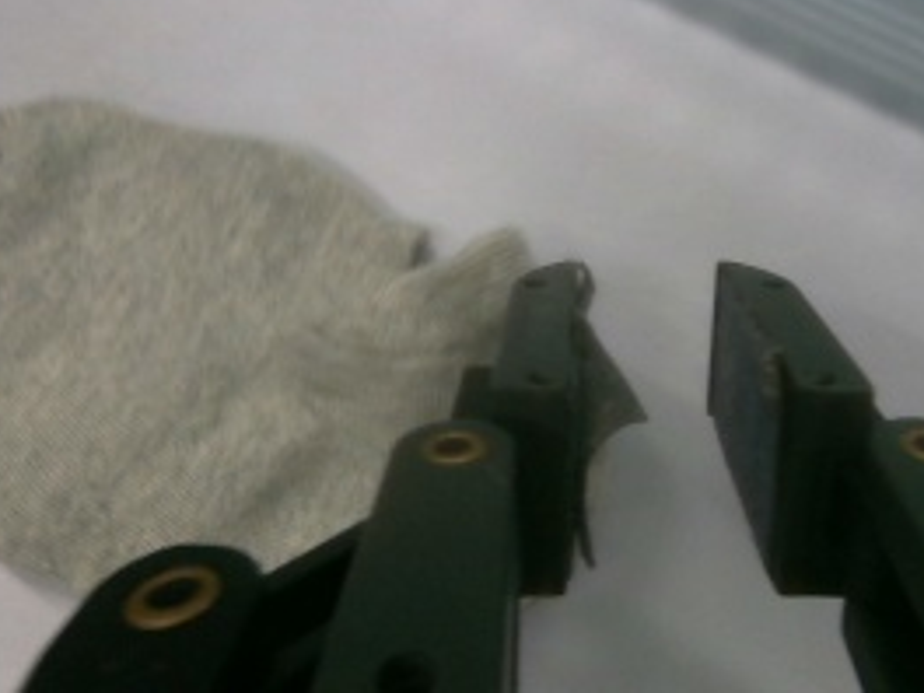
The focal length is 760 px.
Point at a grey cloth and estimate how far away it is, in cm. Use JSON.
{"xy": [152, 334], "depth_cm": 14.1}
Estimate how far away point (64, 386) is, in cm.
13.8
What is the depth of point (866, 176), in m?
0.149
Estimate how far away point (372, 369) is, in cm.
12.0
